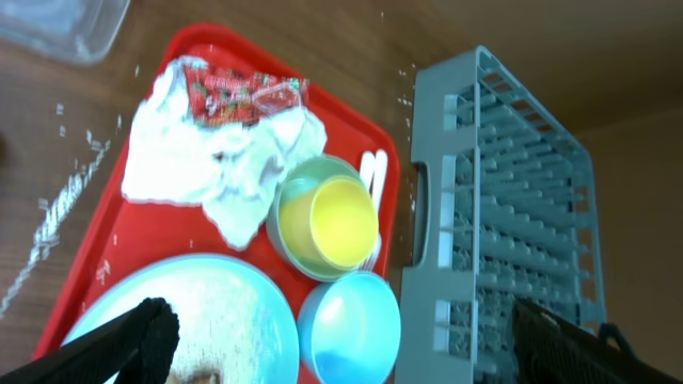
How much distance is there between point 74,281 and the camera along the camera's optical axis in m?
0.23

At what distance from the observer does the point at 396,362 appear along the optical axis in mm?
428

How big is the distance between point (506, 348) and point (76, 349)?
1.790ft

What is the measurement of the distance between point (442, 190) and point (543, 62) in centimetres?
46.2

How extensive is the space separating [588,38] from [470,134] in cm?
40.8

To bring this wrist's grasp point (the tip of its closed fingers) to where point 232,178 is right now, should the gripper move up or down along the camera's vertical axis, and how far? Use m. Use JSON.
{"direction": "up", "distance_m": 0.046}

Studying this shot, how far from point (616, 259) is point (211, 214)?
854 mm

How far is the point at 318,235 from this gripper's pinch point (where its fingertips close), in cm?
21.2

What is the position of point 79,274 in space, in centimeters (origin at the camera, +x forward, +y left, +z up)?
(23.5, 18.0, -5.6)

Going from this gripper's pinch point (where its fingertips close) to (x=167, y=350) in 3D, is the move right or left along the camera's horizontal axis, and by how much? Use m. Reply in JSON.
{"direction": "left", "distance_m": 0.045}

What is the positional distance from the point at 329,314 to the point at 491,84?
0.44m

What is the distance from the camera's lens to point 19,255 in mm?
227

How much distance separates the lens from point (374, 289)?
384 millimetres

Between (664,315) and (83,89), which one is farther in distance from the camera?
(664,315)

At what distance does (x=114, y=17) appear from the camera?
0.917 ft

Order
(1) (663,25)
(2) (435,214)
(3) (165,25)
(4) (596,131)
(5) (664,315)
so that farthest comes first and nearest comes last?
(4) (596,131)
(5) (664,315)
(1) (663,25)
(2) (435,214)
(3) (165,25)

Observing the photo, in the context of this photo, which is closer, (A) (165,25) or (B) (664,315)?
(A) (165,25)

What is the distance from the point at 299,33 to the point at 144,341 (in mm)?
398

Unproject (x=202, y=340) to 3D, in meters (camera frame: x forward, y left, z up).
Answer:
(0.279, 0.113, -0.120)

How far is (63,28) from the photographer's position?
25.2 cm

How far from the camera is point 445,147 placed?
469mm

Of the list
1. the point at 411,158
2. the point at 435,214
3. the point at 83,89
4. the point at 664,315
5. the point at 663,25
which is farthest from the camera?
the point at 664,315

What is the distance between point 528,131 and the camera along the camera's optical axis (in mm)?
643

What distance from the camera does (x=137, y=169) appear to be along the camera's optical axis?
26.5cm

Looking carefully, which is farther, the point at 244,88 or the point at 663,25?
the point at 663,25

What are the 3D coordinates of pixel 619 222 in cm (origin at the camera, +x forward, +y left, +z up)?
(76.8, -62.2, -6.6)

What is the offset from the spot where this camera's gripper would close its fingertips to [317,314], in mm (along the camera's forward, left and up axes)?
(232, 22, -81)
